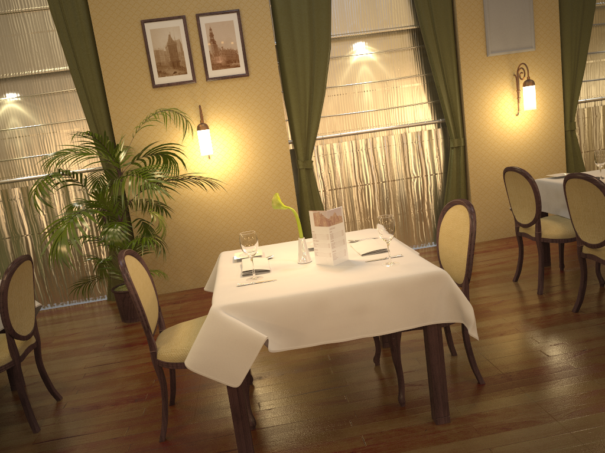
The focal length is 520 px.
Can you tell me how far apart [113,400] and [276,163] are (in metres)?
2.83

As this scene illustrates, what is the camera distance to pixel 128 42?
4.89 metres

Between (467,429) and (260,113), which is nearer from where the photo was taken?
(467,429)

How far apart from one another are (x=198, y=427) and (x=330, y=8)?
407cm

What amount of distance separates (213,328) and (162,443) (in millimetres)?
856

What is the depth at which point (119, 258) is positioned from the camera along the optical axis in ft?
8.31

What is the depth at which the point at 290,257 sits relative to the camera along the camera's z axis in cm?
285

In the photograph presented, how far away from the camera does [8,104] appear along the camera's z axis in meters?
5.07

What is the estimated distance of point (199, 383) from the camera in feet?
10.5

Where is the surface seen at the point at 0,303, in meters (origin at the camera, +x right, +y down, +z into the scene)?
(-1.57, 0.40, 2.72)

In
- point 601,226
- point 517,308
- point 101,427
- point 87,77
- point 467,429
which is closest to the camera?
point 467,429

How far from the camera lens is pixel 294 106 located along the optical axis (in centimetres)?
519

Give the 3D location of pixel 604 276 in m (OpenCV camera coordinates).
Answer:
(2.34, 0.39, 4.06)

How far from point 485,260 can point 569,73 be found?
2.26m

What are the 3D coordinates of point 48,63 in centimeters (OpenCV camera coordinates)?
(-240, -154, 496)

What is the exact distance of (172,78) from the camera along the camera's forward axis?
4.98 m

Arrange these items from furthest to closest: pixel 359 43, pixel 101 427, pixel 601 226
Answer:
pixel 359 43 > pixel 601 226 > pixel 101 427

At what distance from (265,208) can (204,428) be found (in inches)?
114

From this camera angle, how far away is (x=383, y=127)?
554 centimetres

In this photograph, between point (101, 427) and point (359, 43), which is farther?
point (359, 43)

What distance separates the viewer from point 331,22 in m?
5.21

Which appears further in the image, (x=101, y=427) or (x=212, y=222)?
(x=212, y=222)

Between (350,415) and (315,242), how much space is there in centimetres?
88
